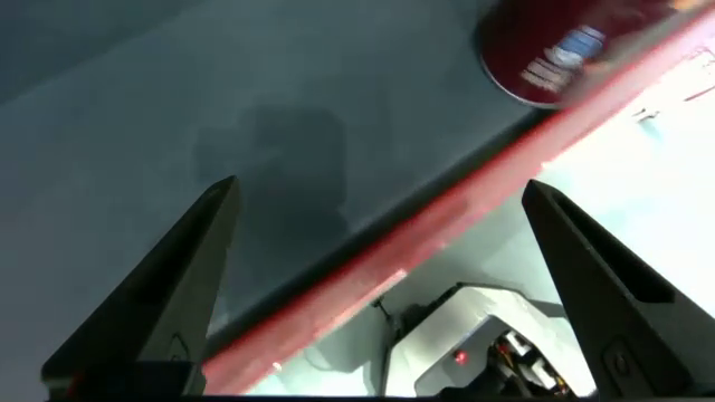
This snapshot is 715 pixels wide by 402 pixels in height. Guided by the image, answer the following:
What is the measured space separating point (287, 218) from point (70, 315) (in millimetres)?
97

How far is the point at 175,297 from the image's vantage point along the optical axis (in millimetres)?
79

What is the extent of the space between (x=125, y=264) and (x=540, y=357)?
92.6cm

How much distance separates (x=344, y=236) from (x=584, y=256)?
0.094 meters

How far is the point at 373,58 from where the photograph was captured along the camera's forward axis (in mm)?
184

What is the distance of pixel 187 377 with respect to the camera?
0.202ft

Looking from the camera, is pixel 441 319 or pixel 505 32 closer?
pixel 505 32

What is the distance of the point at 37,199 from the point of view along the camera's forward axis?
16.0 cm

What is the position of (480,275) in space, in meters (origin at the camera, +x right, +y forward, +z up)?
(0.367, 1.084, -0.203)

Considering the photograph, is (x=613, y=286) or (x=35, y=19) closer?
(x=613, y=286)

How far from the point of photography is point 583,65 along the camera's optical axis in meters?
0.156

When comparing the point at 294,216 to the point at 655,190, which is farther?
the point at 655,190

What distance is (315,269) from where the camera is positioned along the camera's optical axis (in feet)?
0.523

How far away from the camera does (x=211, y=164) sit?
0.167 meters

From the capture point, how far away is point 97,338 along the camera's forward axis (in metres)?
0.067

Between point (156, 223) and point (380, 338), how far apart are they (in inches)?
36.60

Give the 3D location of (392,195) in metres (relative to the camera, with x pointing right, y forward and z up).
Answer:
(0.016, 0.167, 0.005)

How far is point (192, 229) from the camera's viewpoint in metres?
0.097

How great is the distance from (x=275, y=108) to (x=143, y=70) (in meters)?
0.068

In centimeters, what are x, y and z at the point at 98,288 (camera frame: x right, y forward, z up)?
(-10.9, 15.2, -3.4)

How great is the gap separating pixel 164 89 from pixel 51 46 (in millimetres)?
61

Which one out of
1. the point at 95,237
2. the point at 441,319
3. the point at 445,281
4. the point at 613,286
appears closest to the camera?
the point at 613,286

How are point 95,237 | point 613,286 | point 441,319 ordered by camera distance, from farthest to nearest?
1. point 441,319
2. point 95,237
3. point 613,286
